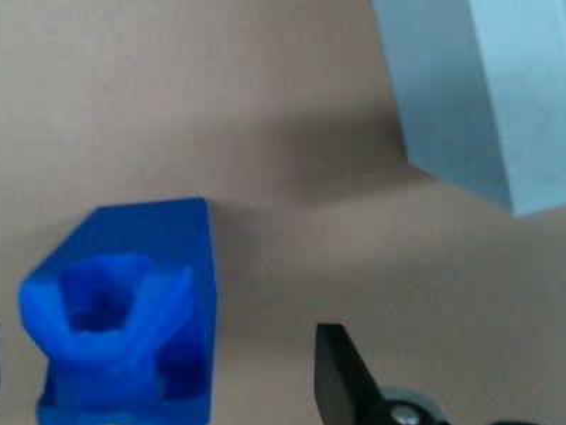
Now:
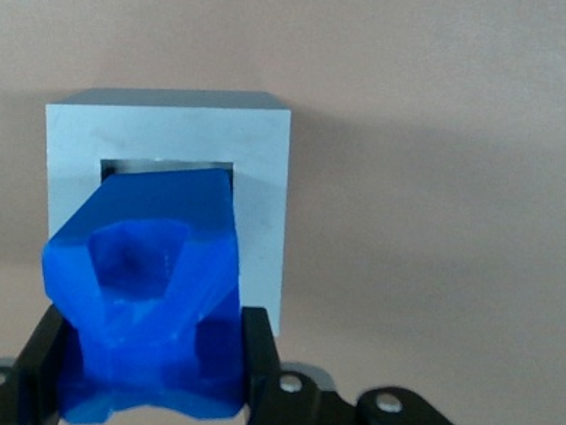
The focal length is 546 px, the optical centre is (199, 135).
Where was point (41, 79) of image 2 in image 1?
out of view
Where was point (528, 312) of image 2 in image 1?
out of view
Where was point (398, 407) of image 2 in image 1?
on the gripper
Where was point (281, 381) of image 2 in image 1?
on the gripper
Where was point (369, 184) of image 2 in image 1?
out of view
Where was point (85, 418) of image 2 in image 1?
moved
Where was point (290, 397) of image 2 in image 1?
on the gripper
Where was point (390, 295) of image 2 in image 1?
out of view
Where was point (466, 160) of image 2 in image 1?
out of view
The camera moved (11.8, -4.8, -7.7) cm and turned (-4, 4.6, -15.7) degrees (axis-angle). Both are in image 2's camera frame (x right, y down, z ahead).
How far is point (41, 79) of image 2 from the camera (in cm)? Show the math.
Match in image 1: out of view, so can't triangulate
Estimated depth ≈ 27.7 cm
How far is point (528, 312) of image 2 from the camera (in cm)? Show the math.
Match in image 1: out of view, so can't triangulate
Estimated depth ≈ 29.7 cm
